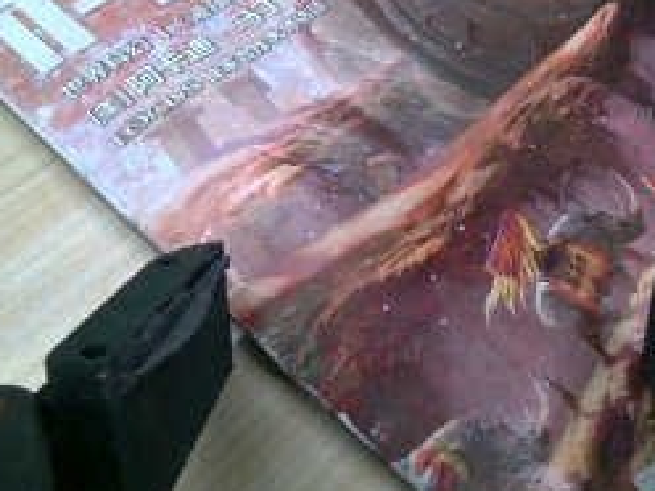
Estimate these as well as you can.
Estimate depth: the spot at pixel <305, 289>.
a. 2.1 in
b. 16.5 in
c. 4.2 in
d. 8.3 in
c. 4.2 in
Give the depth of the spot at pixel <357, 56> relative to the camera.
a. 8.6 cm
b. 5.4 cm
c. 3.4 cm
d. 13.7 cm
d. 13.7 cm
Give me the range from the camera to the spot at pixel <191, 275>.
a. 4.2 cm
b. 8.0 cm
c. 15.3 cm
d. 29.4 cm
b. 8.0 cm
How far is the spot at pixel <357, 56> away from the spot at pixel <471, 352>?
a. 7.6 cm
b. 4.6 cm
a. 7.6 cm
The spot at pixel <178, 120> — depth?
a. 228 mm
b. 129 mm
b. 129 mm
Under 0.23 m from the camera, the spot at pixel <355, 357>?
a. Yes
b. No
a. Yes
